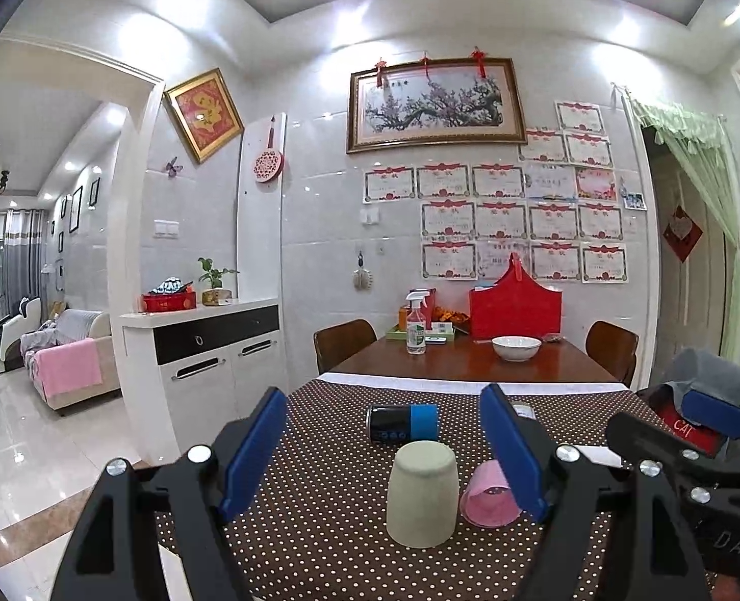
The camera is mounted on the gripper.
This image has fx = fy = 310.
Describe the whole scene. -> A robot gripper with blue pads is open over a dining table partly covered by a brown cloth with white dots, where cups and a dark cylinder with a blue end are lying or standing. Behind it are a spray bottle, a white bowl and a red container, with certificates and a framed picture on the tiled wall. A white cabinet stands to the left, and a doorway opens onto a room with a sofa.
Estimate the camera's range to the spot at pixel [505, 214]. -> 4.7 ft
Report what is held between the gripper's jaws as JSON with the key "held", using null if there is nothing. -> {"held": null}
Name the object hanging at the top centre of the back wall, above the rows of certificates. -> It is a framed picture of a blossoming tree.
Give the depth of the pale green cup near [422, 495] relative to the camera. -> 0.8 ft
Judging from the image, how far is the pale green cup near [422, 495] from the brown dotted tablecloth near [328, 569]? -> 0.4 ft
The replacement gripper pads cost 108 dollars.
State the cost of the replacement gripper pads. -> 108 dollars
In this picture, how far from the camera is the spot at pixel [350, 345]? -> 4.1 ft
